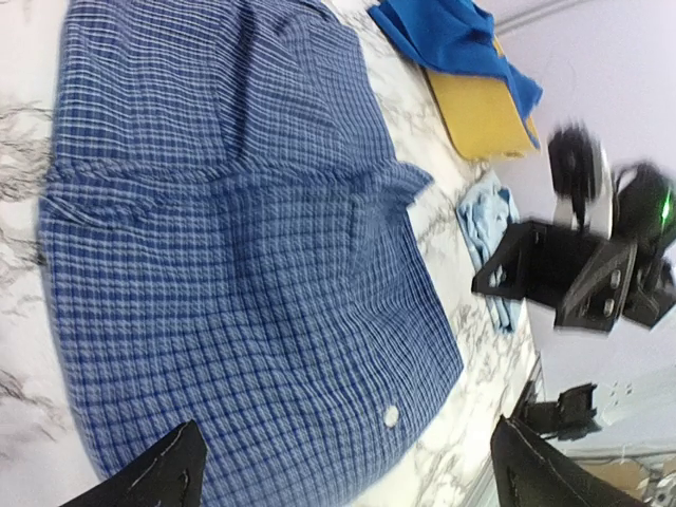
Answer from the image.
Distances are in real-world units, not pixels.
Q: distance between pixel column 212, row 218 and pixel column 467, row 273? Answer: Around 14.0 inches.
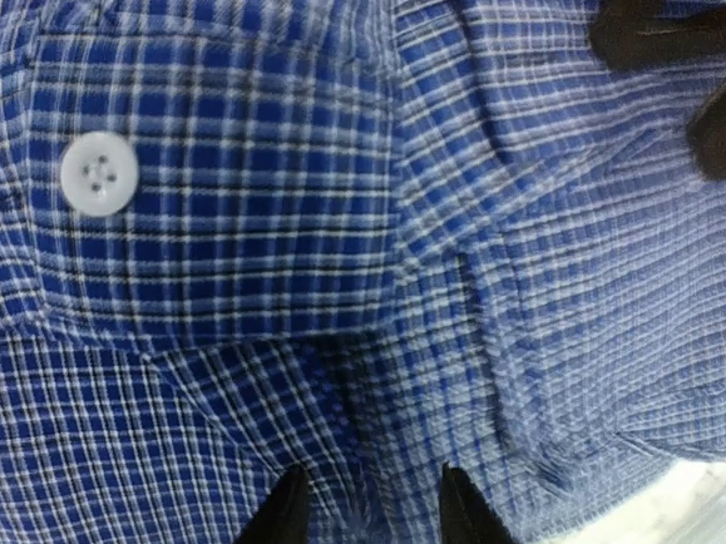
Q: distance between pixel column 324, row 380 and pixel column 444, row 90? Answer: Around 2.9 inches.
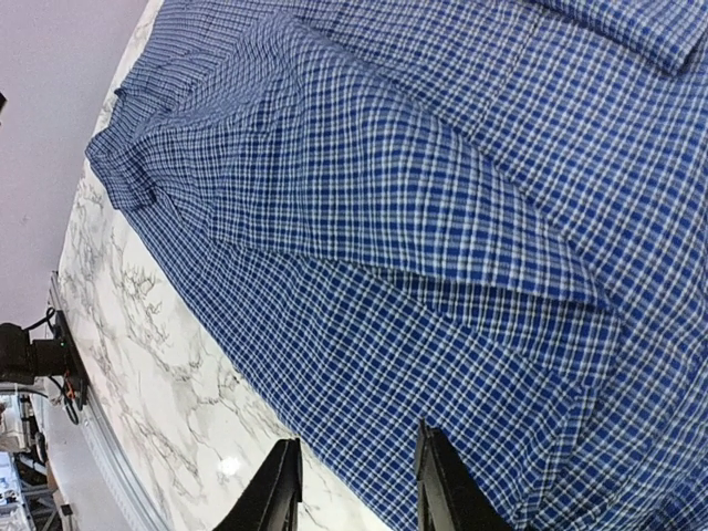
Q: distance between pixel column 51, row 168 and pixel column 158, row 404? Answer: Around 19.8 inches.
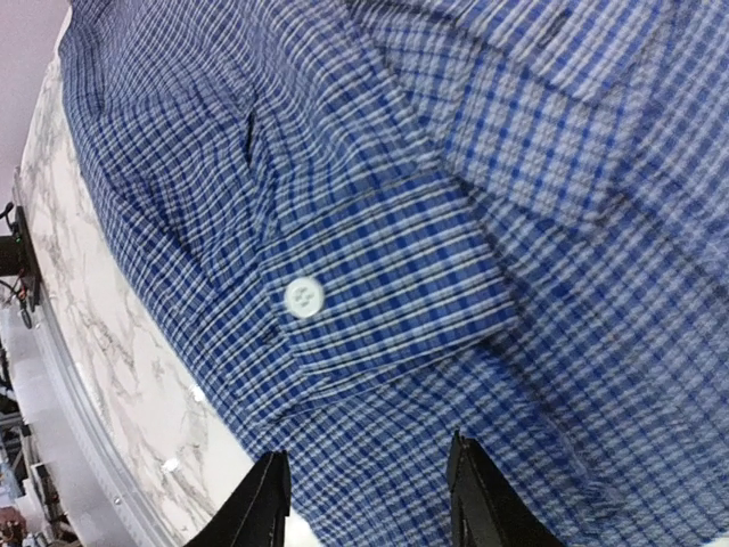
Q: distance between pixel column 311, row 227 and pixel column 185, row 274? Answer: Around 2.6 inches.
